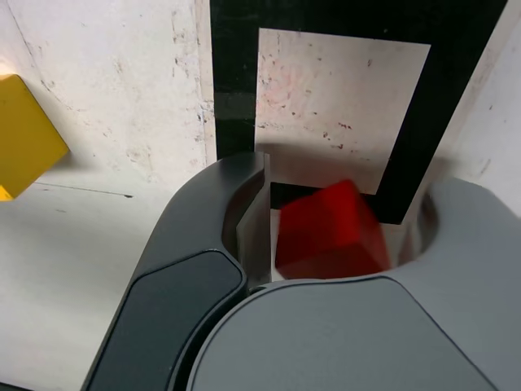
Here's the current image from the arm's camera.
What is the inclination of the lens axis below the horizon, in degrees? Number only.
49

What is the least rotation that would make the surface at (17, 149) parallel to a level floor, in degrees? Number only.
89

